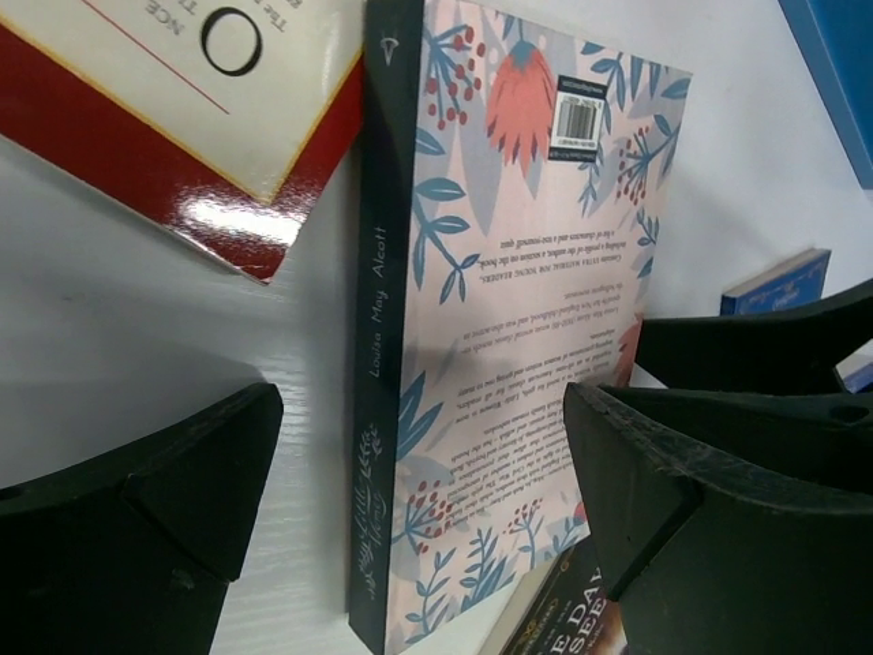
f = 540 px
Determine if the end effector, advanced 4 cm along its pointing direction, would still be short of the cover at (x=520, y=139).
yes
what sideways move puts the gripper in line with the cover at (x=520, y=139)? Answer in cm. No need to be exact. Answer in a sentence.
It's 3 cm right.
